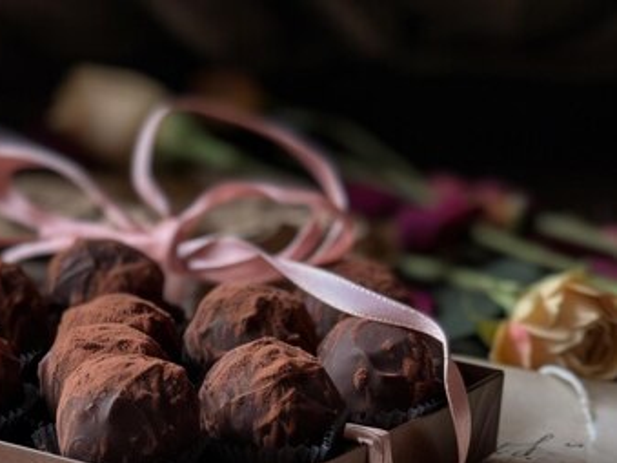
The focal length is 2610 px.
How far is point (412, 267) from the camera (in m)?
0.842
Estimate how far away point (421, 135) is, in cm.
108.0
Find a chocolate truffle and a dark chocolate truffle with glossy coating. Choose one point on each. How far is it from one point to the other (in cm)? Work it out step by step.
Chocolate truffle: pixel (128, 414), depth: about 57.3 cm
Dark chocolate truffle with glossy coating: pixel (270, 396), depth: about 58.1 cm
Difference across the image: about 3.2 cm
Depth difference = 58.1 - 57.3 = 0.8 cm
Distance = sqrt(difference across the image^2 + depth difference^2) = sqrt(3.2^2 + 0.8^2) = 3.3 cm
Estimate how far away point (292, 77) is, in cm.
108.9
